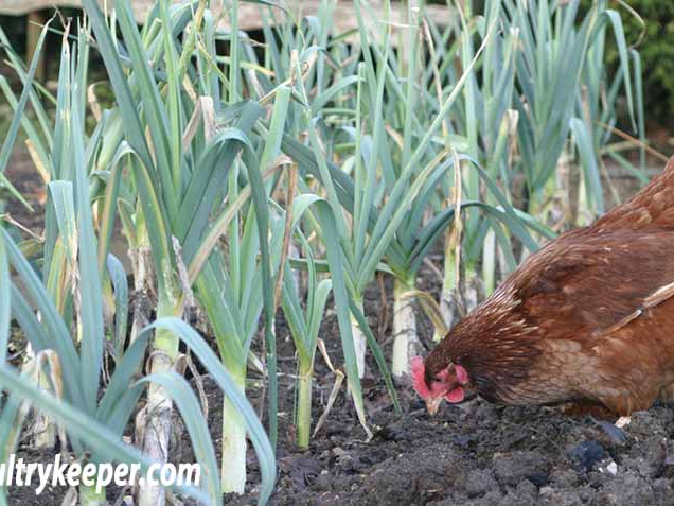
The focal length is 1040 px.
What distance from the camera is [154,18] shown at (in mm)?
2278

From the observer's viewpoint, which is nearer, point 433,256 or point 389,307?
point 389,307

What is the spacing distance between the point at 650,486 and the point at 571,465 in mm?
270

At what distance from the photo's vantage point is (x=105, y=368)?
212cm

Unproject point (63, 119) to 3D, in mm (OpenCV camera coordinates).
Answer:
(-525, -256, 2003)

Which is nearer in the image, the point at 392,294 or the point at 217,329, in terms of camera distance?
the point at 217,329

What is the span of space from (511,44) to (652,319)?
1.00m

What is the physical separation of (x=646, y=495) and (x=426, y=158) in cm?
132

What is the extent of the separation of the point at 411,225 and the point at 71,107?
3.62ft

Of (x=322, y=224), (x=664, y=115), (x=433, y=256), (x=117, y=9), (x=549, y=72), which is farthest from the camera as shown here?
(x=664, y=115)

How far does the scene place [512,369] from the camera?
101 inches

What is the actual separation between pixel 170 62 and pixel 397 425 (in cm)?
120

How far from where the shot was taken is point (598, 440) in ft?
8.03

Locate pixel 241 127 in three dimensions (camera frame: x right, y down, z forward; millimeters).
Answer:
(-177, -231, 1920)

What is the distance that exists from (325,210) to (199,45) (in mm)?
427

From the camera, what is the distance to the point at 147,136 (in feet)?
6.46

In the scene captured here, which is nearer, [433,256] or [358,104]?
[358,104]

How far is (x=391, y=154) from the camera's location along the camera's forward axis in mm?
3083

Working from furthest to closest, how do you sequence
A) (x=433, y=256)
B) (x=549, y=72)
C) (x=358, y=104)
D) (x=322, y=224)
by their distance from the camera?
(x=433, y=256) → (x=549, y=72) → (x=358, y=104) → (x=322, y=224)

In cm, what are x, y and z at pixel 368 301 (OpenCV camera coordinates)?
(11, 18, 379)

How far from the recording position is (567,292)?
8.55 feet

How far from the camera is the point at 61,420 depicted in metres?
1.05

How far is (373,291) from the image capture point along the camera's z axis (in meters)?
3.97
